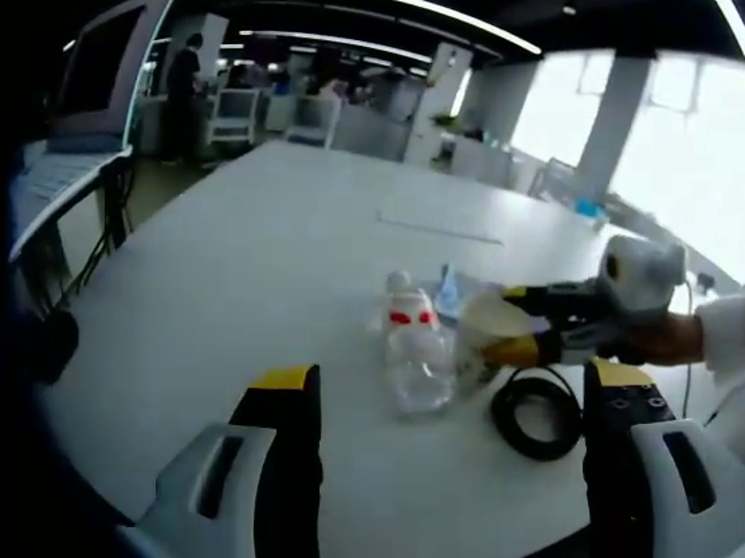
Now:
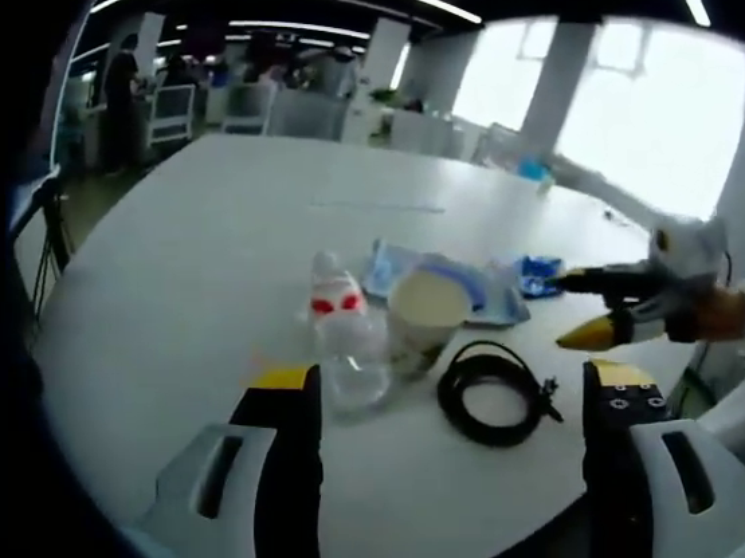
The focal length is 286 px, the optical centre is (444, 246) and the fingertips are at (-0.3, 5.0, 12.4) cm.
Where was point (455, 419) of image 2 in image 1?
[503, 432]
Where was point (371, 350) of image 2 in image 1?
[440, 362]
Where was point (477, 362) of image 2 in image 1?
[530, 383]
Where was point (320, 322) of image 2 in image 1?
[395, 332]
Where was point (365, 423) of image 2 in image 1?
[422, 426]
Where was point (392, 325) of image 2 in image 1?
[460, 342]
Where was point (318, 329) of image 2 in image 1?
[393, 338]
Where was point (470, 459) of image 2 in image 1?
[513, 470]
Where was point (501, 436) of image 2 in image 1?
[543, 451]
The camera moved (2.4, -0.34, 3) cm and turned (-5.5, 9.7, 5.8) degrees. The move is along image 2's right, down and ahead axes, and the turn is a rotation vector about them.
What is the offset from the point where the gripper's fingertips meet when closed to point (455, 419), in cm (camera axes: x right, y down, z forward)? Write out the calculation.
Same point in image 1: (503, 432)
Lens distortion: too large to triangulate
Depth ≈ 21.4 cm
Right of the camera ≈ 0.9 cm
Down from the camera ≈ 15.0 cm
From the fingertips = (right, down, depth) - fingertips = (0.9, 15.0, 21.4) - (-0.3, 5.0, 12.4) = (1.2, 10.0, 9.0) cm
Between the fingers? no
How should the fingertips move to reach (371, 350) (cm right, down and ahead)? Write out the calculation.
Same point in image 1: (440, 362)
Lens distortion: too large to triangulate
Depth ≈ 21.7 cm
Right of the camera ≈ -6.0 cm
Down from the camera ≈ 8.5 cm
From the fingertips = (right, down, depth) - fingertips = (-6.0, 8.5, 21.7) - (-0.3, 5.0, 12.4) = (-5.7, 3.5, 9.3) cm
Between the fingers? no
